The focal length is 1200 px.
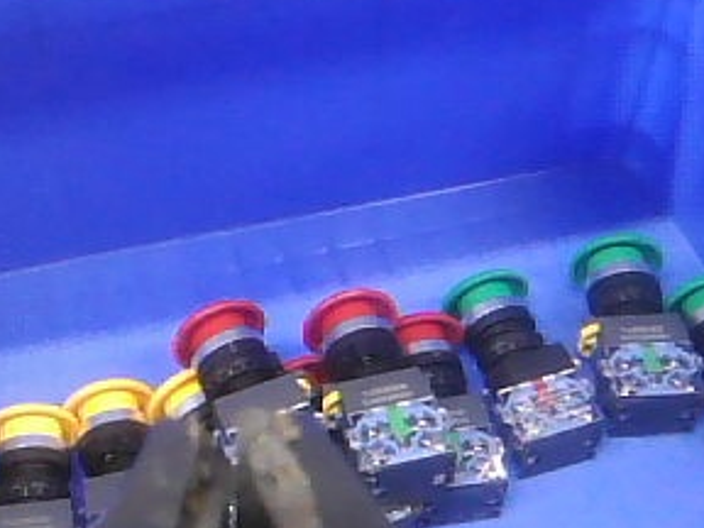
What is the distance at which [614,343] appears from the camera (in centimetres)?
47.6

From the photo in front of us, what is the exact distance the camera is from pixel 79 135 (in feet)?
1.568

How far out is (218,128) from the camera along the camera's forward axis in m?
0.498

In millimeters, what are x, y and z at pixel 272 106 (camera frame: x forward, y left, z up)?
(499, 33, 66)

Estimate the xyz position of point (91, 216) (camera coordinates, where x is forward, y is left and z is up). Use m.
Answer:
(0.512, 0.113, 0.021)

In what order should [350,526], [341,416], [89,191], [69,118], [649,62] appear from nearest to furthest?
[350,526] < [341,416] < [69,118] < [89,191] < [649,62]

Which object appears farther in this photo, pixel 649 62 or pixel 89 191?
pixel 649 62

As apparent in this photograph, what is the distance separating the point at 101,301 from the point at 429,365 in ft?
0.490

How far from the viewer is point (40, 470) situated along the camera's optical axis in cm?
42.8

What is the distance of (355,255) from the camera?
54.0 cm

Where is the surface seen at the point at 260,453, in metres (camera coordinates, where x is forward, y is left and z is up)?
(0.119, 0.009, -0.019)

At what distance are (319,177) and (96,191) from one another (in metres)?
0.100

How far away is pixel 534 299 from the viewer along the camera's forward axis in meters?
0.524

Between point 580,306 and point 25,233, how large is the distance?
0.239m

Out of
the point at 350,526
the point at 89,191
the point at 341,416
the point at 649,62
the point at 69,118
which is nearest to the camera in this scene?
the point at 350,526

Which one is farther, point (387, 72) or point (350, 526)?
point (387, 72)

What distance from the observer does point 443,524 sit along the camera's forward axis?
44.8 centimetres

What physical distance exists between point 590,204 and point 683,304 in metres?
0.087

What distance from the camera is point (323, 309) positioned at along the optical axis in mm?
453

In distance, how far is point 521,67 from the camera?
20.69 inches

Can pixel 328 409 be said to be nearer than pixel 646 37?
Yes

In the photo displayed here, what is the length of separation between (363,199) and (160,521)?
45.7 centimetres

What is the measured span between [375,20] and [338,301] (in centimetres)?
11.7
